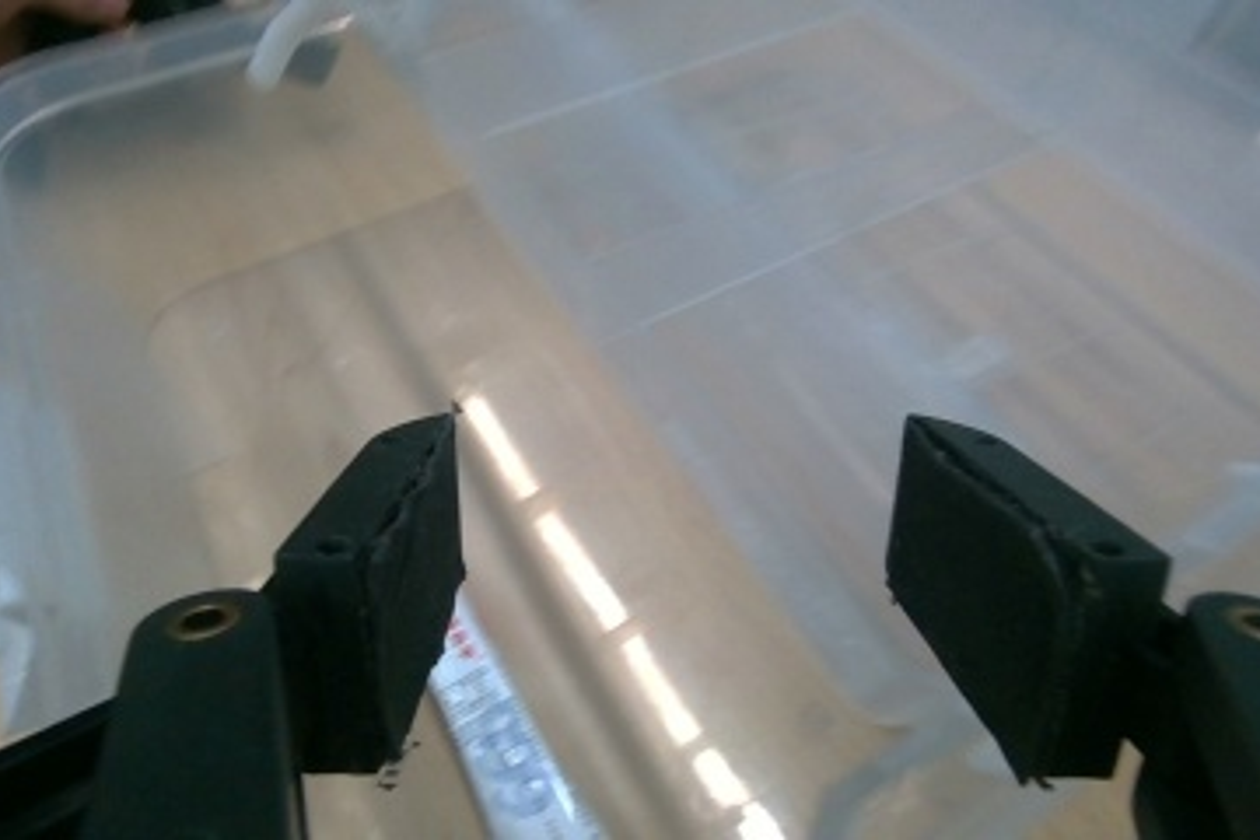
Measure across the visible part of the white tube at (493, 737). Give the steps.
Physical size ≈ 2.3 cm
Opposite edges: (462, 757), (531, 716)
Apparent size = √((531 − 462)² + (757 − 716)²) = 80 px
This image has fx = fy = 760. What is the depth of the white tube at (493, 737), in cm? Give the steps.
Depth = focal length × physical size ÷ apparent size = 760 × 2.3 ÷ 80 = 21.8 cm
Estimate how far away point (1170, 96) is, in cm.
41.7
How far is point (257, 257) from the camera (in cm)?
34.2
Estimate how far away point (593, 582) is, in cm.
25.7
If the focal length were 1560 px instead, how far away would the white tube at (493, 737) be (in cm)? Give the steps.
Depth = focal length × physical size ÷ apparent size = 1560 × 2.3 ÷ 80 = 44.8 cm
